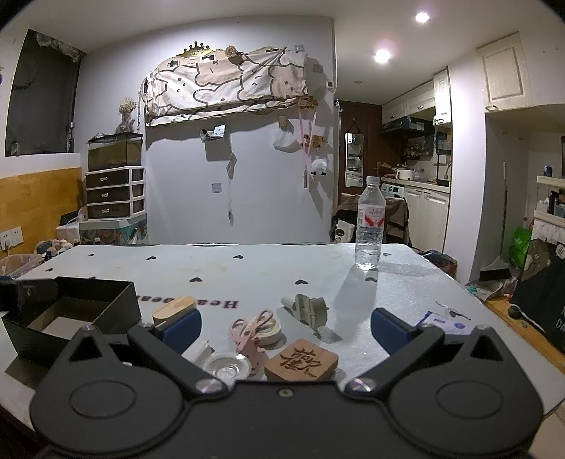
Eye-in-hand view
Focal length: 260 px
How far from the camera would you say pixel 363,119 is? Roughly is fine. approximately 11 ft
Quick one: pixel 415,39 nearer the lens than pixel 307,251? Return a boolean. false
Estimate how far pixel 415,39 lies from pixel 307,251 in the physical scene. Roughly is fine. approximately 6 ft
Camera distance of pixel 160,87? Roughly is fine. approximately 4 ft
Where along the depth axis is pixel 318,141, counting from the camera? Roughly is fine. approximately 4 ft
